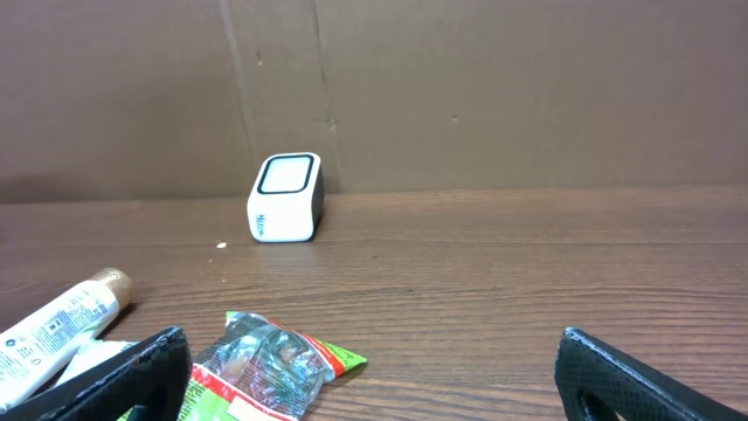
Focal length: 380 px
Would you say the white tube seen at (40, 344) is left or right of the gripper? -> I'm going with left.
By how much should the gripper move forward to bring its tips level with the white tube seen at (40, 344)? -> 17.5cm.
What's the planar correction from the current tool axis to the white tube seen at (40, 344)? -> Move the gripper 28.9cm left and 17.2cm down.
